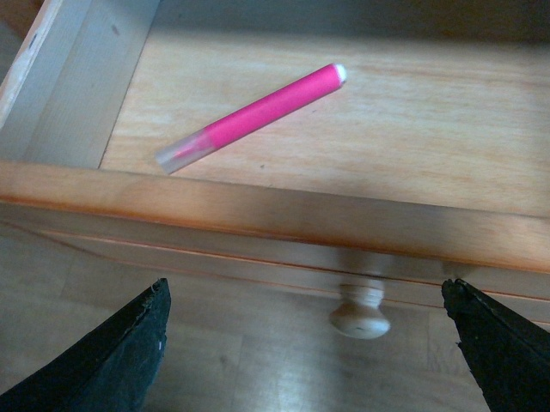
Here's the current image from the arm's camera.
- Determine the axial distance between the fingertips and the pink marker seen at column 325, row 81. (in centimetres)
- Still 15.2 centimetres.
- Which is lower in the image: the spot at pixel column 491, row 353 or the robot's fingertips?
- The spot at pixel column 491, row 353 is lower in the image.
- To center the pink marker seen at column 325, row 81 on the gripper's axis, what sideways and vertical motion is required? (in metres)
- Shift 0.023 metres right and 0.033 metres up.
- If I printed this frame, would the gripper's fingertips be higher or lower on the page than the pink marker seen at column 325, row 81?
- The gripper's fingertips are lower in the frame.
